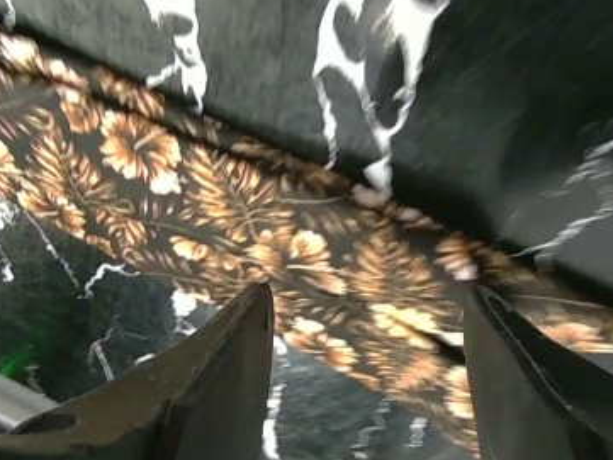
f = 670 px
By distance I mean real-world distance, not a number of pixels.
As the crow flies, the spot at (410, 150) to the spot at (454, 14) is 1.4 in.
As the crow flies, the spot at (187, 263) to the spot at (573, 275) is 4.4 in.
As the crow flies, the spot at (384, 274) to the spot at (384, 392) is 2.4 in.
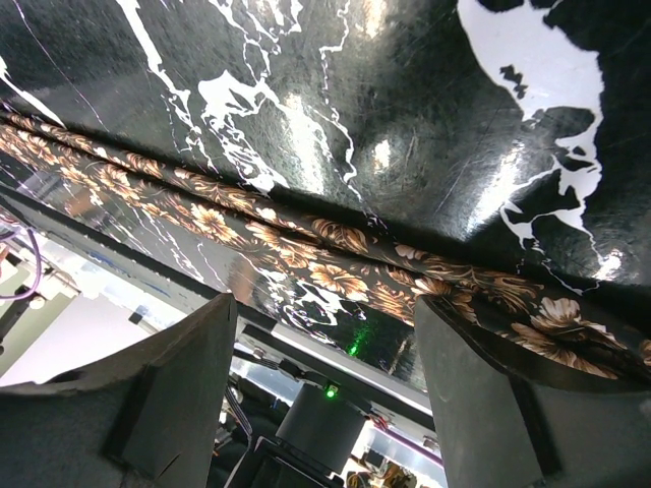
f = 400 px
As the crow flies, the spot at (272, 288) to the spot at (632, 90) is 8.1 in.
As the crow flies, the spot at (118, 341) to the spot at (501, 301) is 121.3 in.
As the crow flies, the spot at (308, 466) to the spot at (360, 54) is 12.3 in.
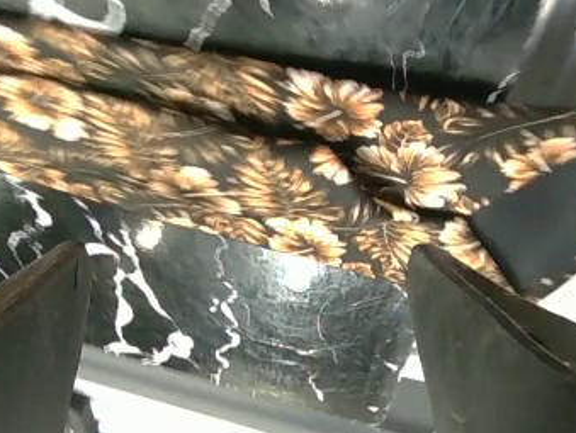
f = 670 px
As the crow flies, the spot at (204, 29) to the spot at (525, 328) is 4.2 in.
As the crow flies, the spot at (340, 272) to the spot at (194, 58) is 3.6 in.
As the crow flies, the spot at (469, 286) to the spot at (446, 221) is 2.3 in.
